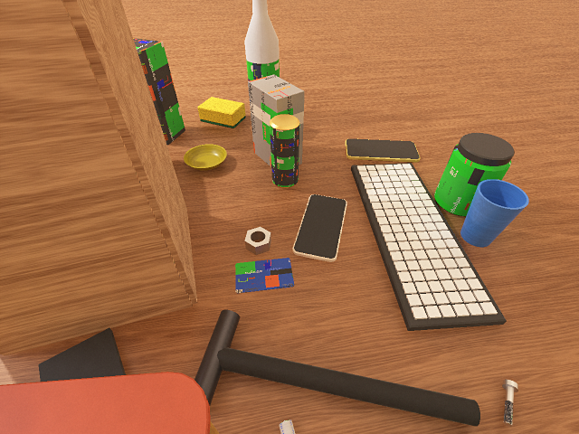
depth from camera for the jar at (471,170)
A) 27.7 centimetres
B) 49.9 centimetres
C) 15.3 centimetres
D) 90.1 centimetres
B)
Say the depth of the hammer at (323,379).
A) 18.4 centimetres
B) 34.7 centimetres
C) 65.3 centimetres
B)
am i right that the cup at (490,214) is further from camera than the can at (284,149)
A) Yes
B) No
B)
